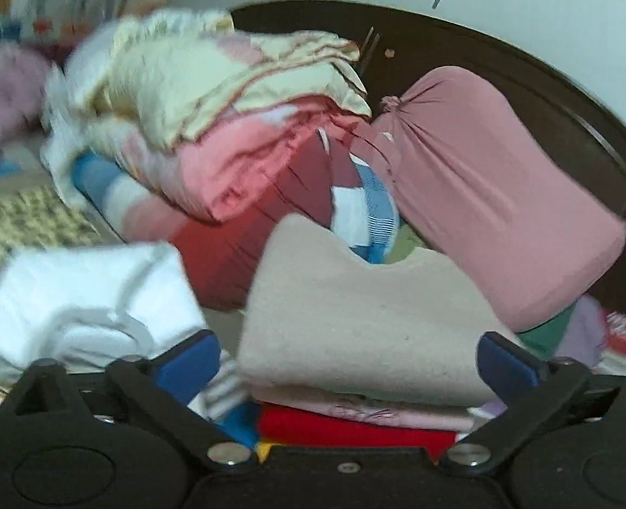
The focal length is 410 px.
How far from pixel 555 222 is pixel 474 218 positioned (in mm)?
148

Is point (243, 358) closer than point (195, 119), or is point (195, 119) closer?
point (243, 358)

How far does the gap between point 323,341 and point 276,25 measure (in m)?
1.099

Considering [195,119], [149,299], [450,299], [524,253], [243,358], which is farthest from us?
[524,253]

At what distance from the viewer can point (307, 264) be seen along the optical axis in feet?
1.192

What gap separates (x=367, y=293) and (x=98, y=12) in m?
1.622

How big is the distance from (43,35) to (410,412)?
5.528 feet

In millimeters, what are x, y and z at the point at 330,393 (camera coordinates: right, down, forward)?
(12, 107, 299)

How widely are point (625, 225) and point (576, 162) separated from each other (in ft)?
0.531

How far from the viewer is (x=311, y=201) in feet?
1.972

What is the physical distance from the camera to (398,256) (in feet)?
2.191

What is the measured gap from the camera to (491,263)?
62.6cm

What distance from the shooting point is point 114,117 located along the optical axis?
690 millimetres

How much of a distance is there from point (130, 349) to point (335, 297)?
0.555ft

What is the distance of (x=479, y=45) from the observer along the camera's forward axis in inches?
29.30

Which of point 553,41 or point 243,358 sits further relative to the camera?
point 553,41

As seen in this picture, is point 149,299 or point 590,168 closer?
point 149,299

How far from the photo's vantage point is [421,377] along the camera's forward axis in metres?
0.277

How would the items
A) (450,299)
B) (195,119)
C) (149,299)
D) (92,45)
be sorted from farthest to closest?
(92,45)
(195,119)
(450,299)
(149,299)

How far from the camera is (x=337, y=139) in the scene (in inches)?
26.15

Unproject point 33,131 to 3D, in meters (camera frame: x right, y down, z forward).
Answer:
(-0.892, -0.372, 1.013)

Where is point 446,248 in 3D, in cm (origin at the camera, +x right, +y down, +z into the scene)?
(22.8, -1.0, 67.2)

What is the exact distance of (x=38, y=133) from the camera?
103.4 cm
